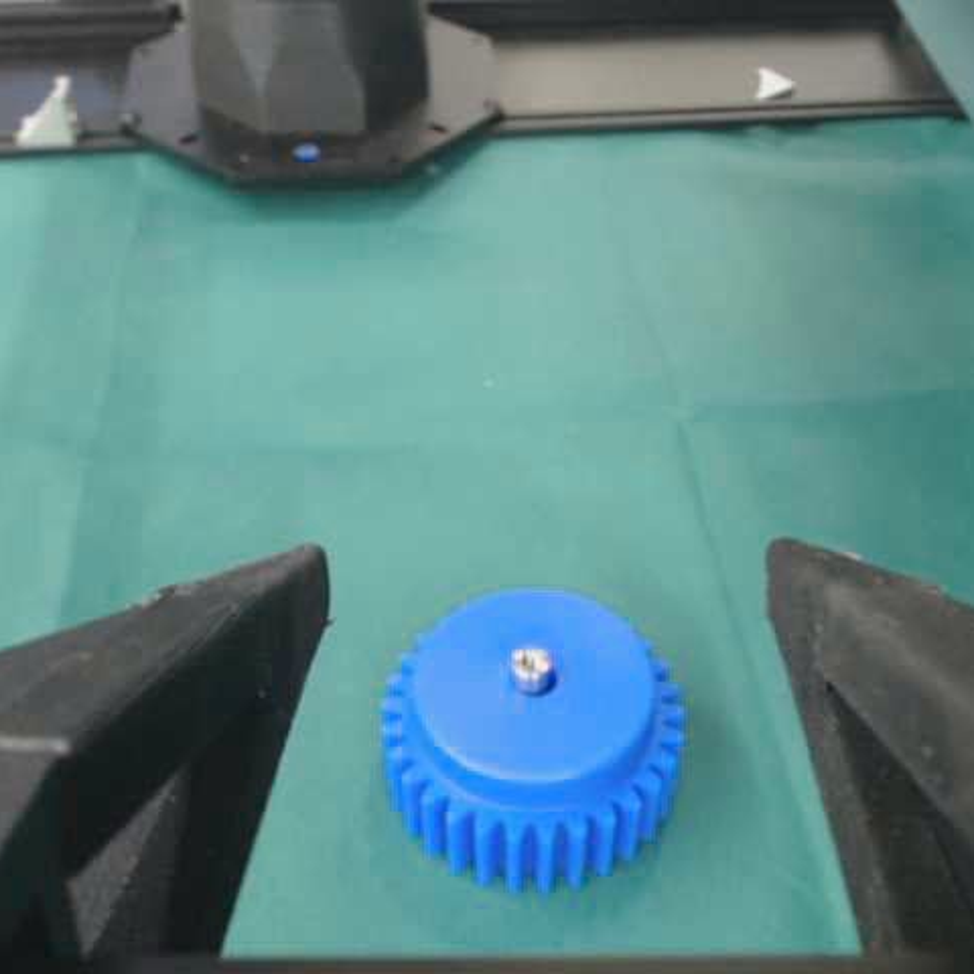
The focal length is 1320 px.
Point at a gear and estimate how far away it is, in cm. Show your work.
Location: (534, 715)
Opposite edges: (384, 740), (682, 740)
Apparent span = 682 - 384 = 298 px
Actual span ≈ 8.5 cm
Depth = focal length * actual span / apparent span = 1320 * 8.5 / 298 = 37.7 cm
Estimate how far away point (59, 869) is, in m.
0.094
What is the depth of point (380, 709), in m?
0.409
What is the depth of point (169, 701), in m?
0.111
